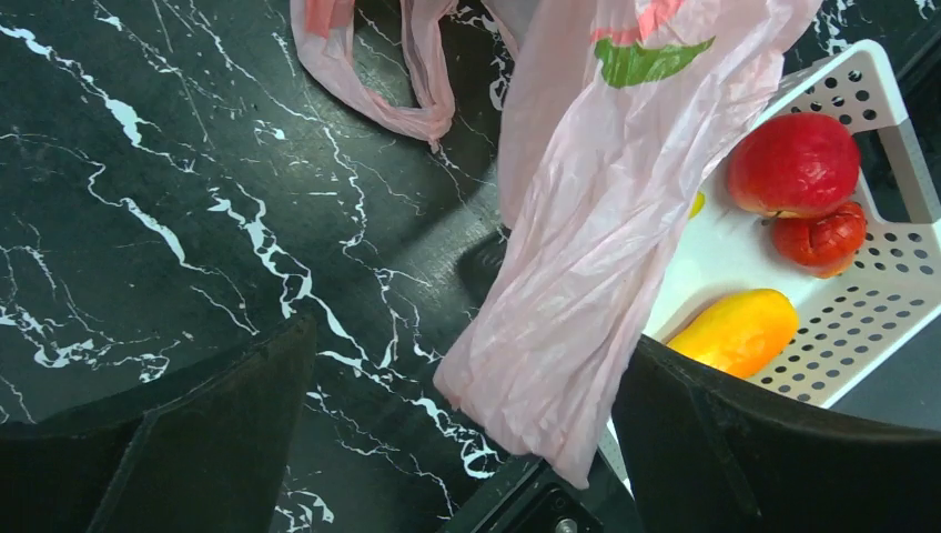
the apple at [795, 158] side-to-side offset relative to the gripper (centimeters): 22.8 to the right
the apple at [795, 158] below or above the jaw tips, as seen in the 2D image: above
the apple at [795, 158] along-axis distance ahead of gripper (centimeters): 18.2
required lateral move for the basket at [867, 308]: right
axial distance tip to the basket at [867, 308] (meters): 0.139
